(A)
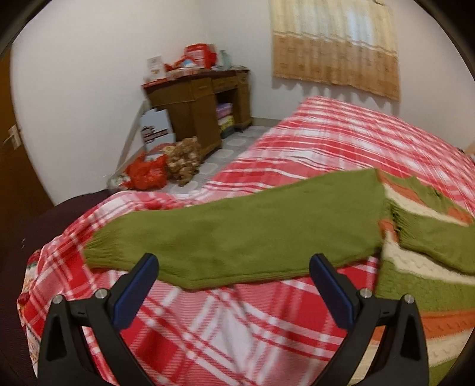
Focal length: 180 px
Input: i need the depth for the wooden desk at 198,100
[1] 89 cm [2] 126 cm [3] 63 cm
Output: 2
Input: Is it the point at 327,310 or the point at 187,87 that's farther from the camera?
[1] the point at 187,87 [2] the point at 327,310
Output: 1
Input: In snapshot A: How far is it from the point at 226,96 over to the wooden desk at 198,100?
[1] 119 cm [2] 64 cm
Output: 2
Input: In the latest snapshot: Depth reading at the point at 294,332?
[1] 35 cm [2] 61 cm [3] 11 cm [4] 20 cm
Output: 3
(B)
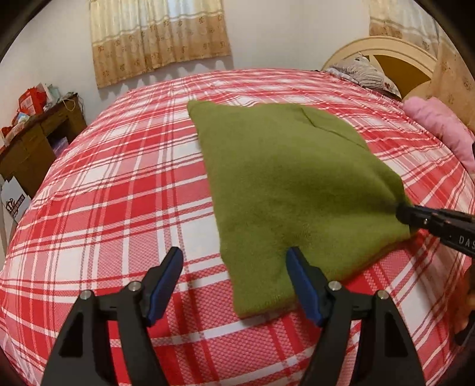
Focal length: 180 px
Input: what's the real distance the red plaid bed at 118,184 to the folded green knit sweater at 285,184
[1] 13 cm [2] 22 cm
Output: 2
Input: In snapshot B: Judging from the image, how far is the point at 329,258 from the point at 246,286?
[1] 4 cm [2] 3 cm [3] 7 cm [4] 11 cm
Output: 3
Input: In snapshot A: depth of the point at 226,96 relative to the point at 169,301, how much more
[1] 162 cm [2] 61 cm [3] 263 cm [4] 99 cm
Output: 1
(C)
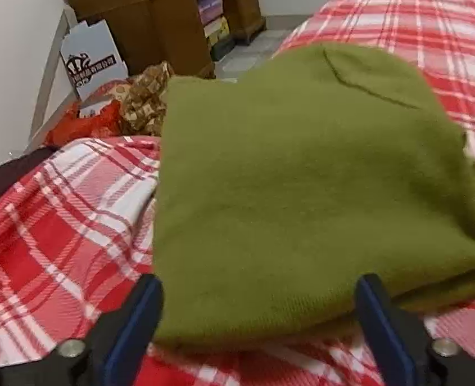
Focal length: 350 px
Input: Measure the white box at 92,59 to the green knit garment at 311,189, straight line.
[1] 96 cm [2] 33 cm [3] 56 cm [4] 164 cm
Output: 4
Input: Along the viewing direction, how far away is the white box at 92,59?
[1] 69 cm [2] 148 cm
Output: 2
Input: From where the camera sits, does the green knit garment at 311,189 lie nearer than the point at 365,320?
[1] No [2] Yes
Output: 1
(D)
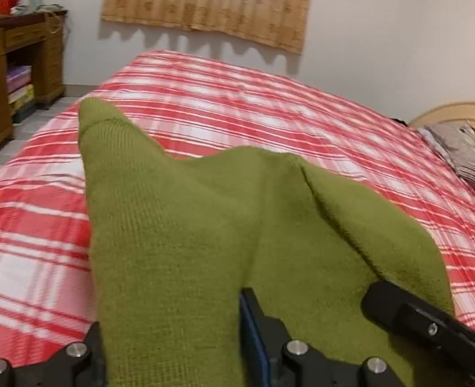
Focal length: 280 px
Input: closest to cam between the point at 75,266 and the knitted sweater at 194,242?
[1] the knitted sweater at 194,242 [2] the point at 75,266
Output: 1
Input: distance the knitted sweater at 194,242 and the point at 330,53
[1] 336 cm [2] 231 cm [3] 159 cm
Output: 2
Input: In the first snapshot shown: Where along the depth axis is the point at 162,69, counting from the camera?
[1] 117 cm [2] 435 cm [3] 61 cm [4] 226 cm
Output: 1
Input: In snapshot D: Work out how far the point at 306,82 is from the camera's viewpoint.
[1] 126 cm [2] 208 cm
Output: 2
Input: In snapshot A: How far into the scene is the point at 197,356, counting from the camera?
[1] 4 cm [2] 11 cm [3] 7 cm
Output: 2
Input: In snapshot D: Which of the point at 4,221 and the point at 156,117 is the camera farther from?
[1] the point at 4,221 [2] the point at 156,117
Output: 2
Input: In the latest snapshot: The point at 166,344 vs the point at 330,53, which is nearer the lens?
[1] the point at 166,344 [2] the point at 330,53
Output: 1
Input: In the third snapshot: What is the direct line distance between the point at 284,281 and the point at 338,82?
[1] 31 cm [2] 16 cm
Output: 2
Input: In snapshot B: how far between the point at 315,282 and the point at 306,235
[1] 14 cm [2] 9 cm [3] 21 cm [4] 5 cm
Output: 4
